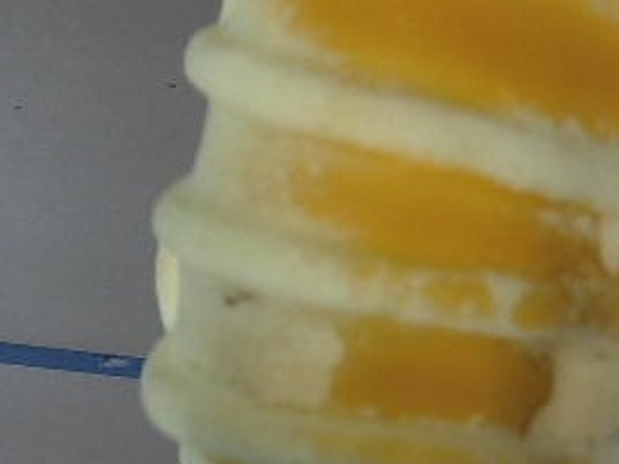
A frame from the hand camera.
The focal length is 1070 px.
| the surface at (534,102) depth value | 10.6 centimetres |
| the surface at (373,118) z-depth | 10.7 centimetres |
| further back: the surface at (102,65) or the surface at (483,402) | The surface at (102,65) |
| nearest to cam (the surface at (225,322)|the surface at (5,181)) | The surface at (225,322) |
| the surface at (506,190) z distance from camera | 10.7 centimetres |
